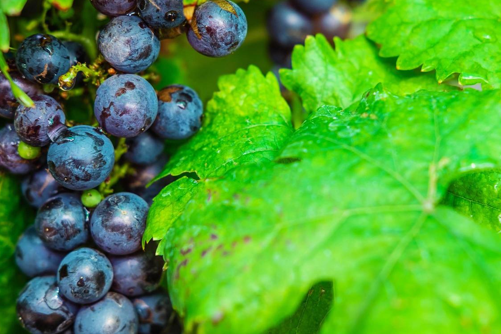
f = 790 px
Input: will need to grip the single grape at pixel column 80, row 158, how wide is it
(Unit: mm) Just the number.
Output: 14
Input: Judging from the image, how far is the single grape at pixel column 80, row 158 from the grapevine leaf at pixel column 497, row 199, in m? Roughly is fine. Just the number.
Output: 0.09
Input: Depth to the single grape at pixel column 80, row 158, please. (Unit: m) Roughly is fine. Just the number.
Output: 0.16
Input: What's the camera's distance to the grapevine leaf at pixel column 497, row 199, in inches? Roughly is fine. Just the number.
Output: 7
